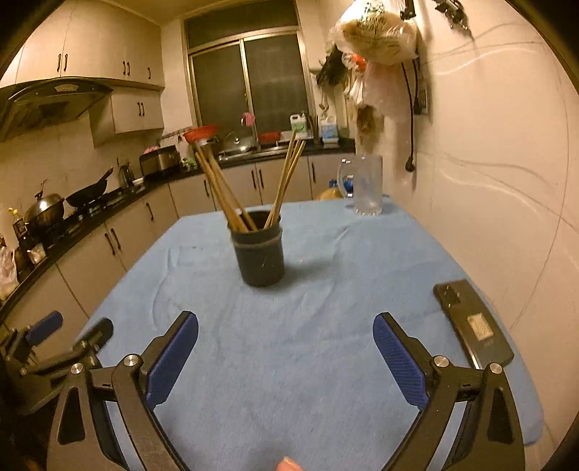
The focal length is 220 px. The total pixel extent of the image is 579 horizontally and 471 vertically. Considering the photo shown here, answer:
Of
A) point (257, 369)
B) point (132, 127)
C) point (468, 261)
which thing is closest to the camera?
point (257, 369)

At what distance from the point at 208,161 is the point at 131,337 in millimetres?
302

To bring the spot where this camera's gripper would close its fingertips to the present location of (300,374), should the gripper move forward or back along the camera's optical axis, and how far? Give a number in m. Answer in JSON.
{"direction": "forward", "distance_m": 0.082}

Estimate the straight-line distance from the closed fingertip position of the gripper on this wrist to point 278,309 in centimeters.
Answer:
18.1

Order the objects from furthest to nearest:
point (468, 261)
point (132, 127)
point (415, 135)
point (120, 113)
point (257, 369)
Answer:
point (132, 127), point (120, 113), point (415, 135), point (468, 261), point (257, 369)

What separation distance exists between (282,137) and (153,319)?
1989 mm

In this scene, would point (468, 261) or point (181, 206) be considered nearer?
point (468, 261)

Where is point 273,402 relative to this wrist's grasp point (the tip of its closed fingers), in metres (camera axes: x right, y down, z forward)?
(-0.012, 0.116, 0.056)

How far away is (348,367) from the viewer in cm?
21.1

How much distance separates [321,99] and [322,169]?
0.76 meters

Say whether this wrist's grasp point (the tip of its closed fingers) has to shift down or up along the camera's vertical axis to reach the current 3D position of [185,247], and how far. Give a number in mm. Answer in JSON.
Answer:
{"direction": "up", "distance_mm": 43}

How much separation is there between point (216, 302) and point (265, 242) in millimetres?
123

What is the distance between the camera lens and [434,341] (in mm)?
210

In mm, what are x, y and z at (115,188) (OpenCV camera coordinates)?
(-1463, -530, 1455)

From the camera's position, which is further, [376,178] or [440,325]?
[376,178]

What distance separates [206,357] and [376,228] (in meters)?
0.43

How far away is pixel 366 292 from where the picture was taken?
30.7 cm

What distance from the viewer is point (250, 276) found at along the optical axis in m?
0.34

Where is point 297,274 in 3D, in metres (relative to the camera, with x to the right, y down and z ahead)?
(0.021, 0.040, 0.370)

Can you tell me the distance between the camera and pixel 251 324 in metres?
0.29

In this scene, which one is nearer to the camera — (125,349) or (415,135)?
(125,349)

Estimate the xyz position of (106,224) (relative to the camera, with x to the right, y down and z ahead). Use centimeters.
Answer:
(-94.5, -13.7, 89.5)

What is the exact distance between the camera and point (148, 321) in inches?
11.72

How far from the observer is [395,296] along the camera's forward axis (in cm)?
29.0

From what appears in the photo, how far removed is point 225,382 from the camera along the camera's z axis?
20.9cm

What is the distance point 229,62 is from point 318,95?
94.4 centimetres

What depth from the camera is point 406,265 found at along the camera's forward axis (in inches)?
13.66
